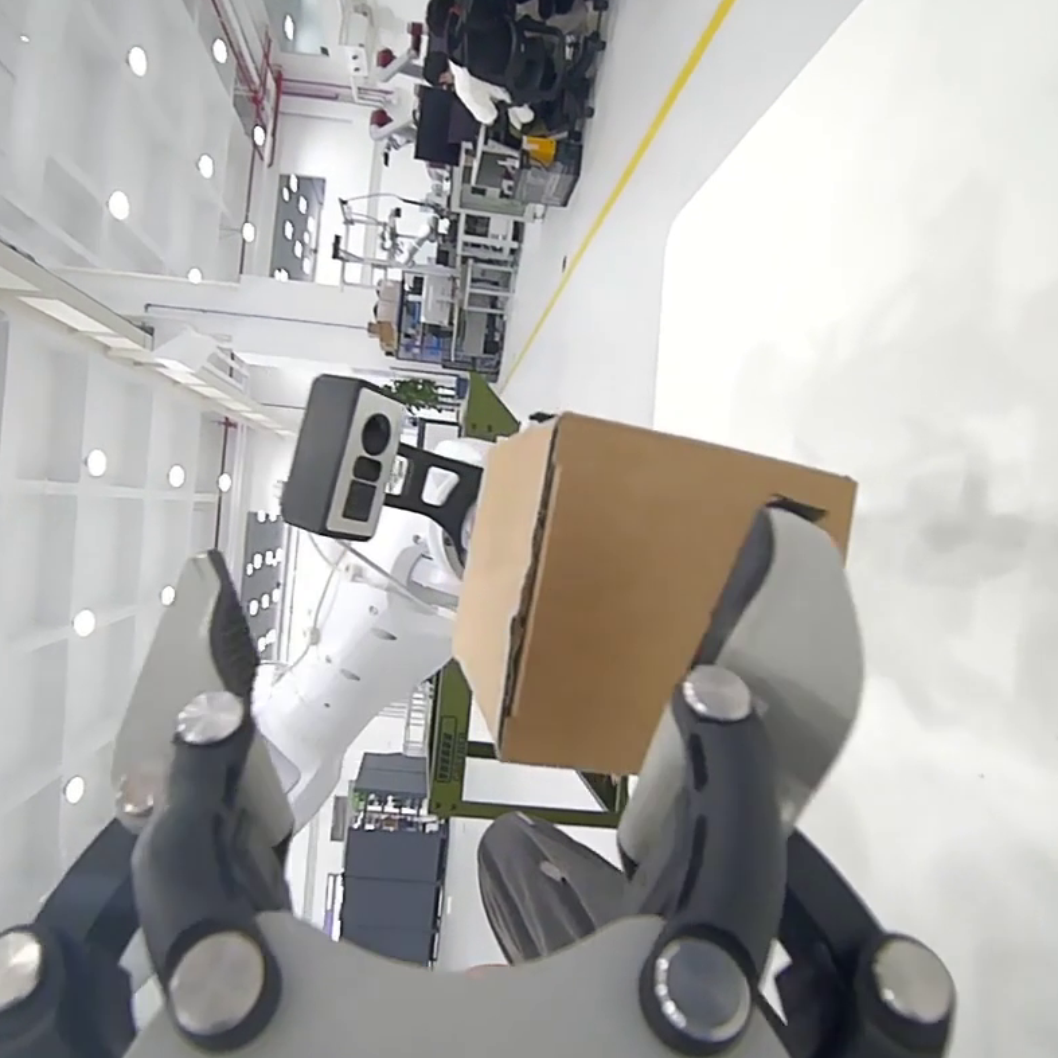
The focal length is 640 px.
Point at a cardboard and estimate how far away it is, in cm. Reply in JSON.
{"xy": [606, 537], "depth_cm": 15.2}
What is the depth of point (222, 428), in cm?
640.3
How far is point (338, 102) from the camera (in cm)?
567.8
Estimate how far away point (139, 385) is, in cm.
525.9
